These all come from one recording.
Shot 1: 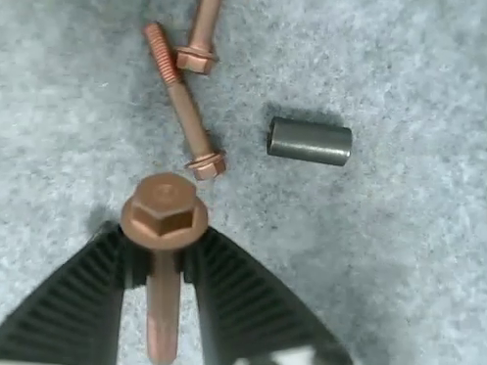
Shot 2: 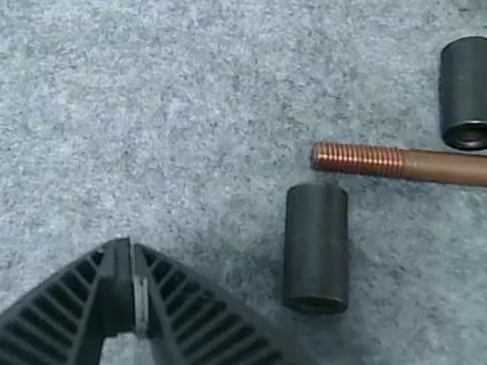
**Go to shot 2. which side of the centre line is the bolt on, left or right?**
right

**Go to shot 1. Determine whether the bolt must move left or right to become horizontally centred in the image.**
right

